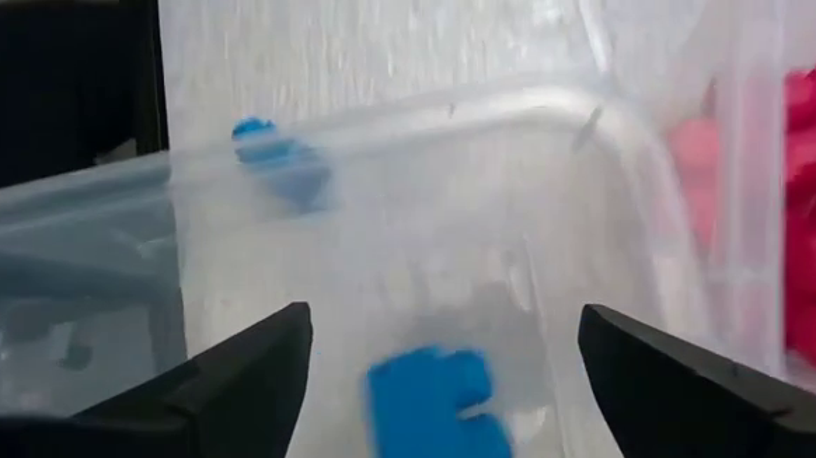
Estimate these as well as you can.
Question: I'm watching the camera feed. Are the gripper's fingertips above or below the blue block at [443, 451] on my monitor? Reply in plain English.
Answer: The gripper's fingertips appear above the blue block at [443, 451] in the shot.

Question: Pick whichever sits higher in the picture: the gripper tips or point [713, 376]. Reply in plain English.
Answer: The gripper tips are higher in the picture.

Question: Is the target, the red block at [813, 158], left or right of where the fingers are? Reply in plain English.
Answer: To bring the tool in line with the red block at [813, 158], nudge it right.

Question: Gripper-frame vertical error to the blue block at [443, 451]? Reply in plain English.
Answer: In the gripper's frame, the vertical correction needed to align with the blue block at [443, 451] is 4.7 inches down.

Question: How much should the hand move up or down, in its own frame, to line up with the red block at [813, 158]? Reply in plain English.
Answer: The up/down offset of the red block at [813, 158] from the tool axis, in the gripper's own frame, is 0.9 inches up.

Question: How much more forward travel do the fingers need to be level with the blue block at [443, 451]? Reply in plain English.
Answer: Moving straight along its axis, the tool tip reaches the level of the blue block at [443, 451] after 3.2 inches.

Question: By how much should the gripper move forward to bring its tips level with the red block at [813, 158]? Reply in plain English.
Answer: The forward offset of the red block at [813, 158] from the gripper's fingertips along the gripper's pointing direction is 4.2 inches.

